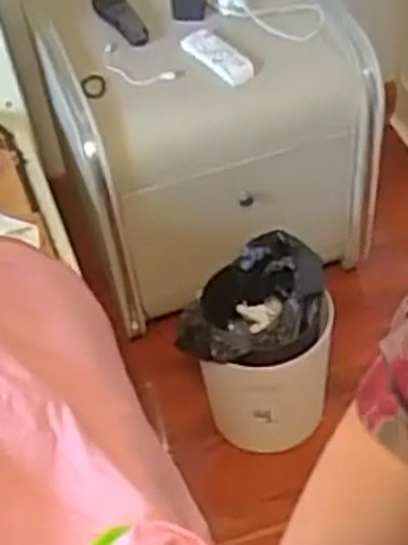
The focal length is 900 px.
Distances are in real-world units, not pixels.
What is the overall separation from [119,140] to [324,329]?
18.25 inches

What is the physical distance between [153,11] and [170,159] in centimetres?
35.8

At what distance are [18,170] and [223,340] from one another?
43.6 centimetres

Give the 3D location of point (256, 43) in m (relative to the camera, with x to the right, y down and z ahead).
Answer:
(0.097, -0.404, 1.686)

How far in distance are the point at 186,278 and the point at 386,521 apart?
1.324 m

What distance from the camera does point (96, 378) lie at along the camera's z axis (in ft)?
3.867

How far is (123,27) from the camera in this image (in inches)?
62.71

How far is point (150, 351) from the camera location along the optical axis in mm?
1656

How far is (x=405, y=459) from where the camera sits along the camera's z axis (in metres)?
0.388

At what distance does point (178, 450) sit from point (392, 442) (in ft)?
3.773

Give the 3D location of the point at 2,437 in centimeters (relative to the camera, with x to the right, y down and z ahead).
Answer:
(-22.7, 18.6, 100.8)

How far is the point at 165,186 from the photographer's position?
155.4 cm

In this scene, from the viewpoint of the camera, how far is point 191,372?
158.7 cm

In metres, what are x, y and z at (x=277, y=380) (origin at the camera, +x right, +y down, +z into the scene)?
(0.108, 0.159, 1.314)

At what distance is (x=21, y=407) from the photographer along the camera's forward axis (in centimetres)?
103.6

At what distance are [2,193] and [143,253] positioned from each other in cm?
31.6

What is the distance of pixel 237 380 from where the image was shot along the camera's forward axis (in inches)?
53.74

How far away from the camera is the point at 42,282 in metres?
1.218
